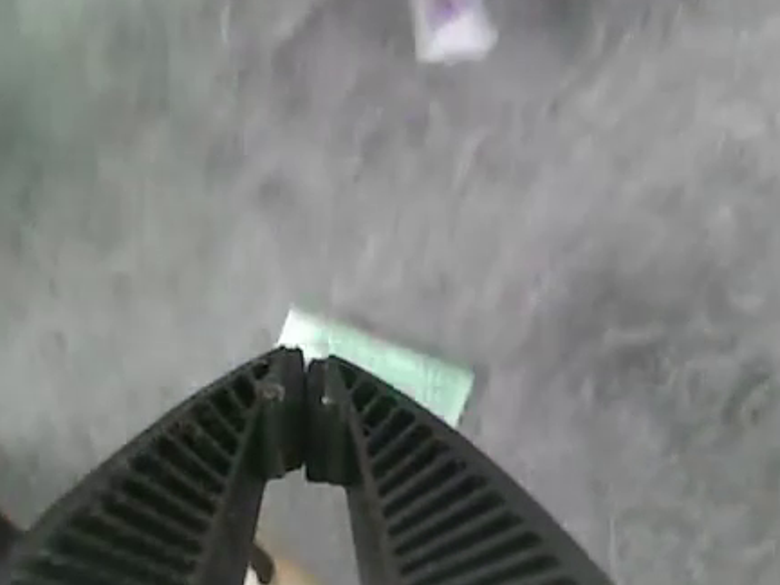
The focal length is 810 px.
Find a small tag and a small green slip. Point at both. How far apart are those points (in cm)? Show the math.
Small tag: pixel (445, 22), depth ~ 24.2 cm
Small green slip: pixel (390, 360), depth ~ 25.2 cm
Offset across the image ~ 10.3 cm
Depth offset = 25.2 - 24.2 = 1.0 cm
Distance = sqrt(offset across the image**2 + depth offset**2) = sqrt(10.3**2 + 1.0**2) = 10.3 cm
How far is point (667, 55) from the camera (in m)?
0.248
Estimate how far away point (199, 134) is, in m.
0.240
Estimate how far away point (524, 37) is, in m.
0.244
